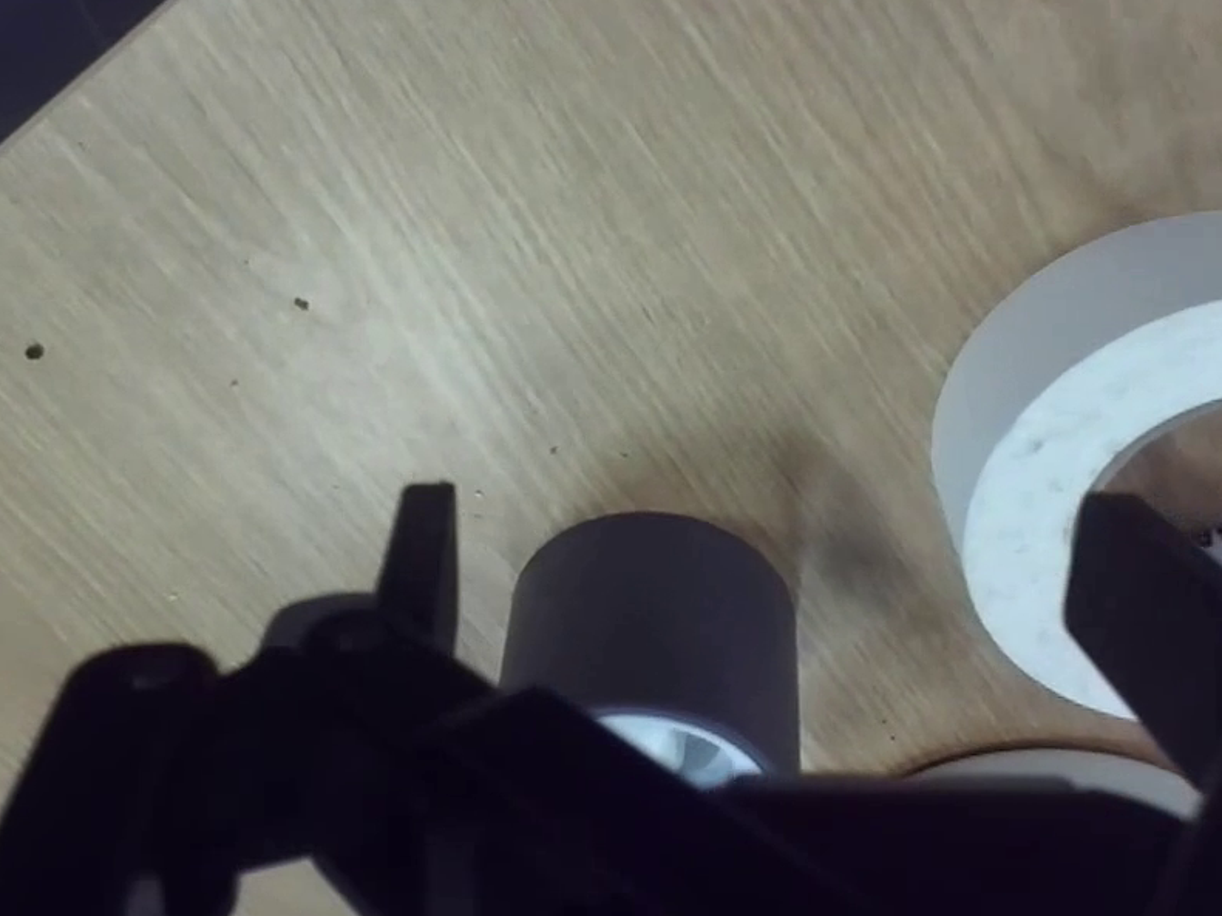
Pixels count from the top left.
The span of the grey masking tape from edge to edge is 92 millimetres.
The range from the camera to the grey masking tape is 332 millimetres.
